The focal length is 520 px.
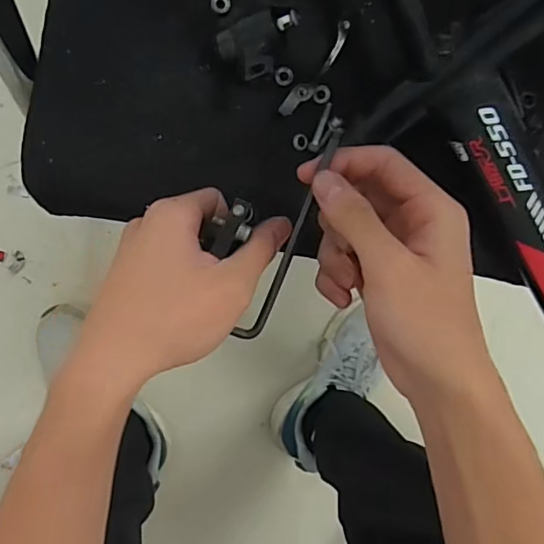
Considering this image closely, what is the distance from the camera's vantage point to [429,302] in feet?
0.80

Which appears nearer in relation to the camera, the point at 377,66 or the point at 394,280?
the point at 394,280

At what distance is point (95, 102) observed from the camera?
315 mm

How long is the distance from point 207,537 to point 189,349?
839 mm

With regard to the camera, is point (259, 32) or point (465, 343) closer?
point (465, 343)

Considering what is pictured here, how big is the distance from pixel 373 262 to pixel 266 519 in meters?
1.01

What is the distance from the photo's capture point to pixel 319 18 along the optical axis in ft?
1.12

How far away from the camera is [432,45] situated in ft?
0.97

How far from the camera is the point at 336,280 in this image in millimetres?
289

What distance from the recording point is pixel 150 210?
268 mm

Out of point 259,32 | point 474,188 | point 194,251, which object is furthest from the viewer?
point 474,188

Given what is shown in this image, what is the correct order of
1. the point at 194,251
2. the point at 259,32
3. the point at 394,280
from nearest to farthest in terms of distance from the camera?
the point at 394,280 < the point at 194,251 < the point at 259,32

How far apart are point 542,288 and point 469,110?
5.71 inches

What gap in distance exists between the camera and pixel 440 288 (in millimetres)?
248

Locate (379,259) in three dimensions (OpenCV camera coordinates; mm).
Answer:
(48, -6, 244)

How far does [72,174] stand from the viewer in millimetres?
320

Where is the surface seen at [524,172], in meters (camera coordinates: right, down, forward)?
(0.153, -0.061, 0.336)

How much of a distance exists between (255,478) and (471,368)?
2.697 ft

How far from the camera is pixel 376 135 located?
0.33 meters

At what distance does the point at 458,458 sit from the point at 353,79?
23.7 centimetres

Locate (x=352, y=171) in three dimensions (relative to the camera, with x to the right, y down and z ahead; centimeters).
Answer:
(4.1, -5.2, 27.6)

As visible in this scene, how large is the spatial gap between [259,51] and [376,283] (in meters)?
0.16

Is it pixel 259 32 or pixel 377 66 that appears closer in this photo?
pixel 259 32
